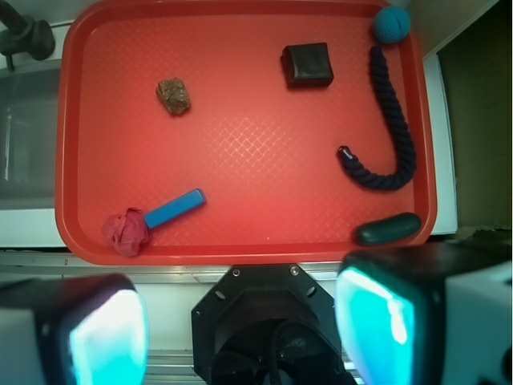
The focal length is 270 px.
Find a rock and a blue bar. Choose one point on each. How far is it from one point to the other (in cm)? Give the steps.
Rock: at (173, 95), depth: about 28.2 cm
Blue bar: at (175, 209), depth: about 27.1 cm
Gap across the image: about 12.2 cm
Depth gap = 28.2 - 27.1 = 1.1 cm
Straight-line distance = sqrt(gap across the image^2 + depth gap^2) = sqrt(12.2^2 + 1.1^2) = 12.2 cm
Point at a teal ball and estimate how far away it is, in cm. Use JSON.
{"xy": [392, 25], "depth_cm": 28.4}
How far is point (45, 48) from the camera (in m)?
0.291
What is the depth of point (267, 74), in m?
0.300
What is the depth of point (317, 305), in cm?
27.8
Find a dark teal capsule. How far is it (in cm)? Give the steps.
Location: (389, 228)
Edge pixels: (355, 239), (421, 221)
Span in the image = sqrt((421 - 355)^2 + (239 - 221)^2) = 68 px
Physical span: about 7.6 cm
Depth = focal length * physical span / span in the image = 270 * 7.6 / 68 = 30.2 cm
